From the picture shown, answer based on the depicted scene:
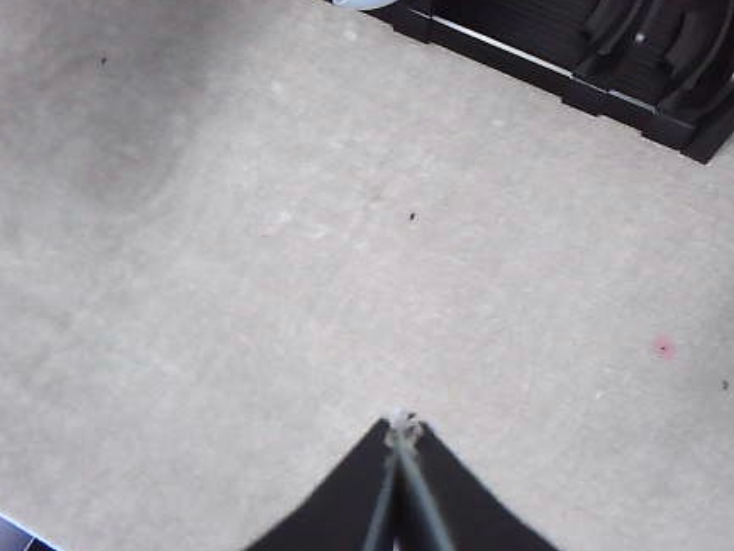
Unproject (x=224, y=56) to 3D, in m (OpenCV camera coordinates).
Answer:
(-0.087, -0.135, 0.480)

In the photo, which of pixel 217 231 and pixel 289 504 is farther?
pixel 217 231

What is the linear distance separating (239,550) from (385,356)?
13.0cm

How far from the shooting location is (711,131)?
40.7cm

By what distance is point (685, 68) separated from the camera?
433 millimetres

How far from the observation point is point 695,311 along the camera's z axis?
421 millimetres

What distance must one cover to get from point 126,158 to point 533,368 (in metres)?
0.271

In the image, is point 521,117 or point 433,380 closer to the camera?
point 433,380

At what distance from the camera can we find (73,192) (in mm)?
467

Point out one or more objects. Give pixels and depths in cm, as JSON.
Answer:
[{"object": "rack", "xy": [597, 4], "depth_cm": 45.4}]

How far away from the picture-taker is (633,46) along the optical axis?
0.384m

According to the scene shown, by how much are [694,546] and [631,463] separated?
52 mm

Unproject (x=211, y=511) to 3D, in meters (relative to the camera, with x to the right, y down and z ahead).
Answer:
(-0.085, 0.129, 0.420)

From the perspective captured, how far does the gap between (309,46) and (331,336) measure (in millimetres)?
182

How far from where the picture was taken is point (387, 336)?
0.433 m

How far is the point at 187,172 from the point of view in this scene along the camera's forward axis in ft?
1.525

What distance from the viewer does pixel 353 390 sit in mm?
428

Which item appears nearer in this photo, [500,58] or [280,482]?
[280,482]
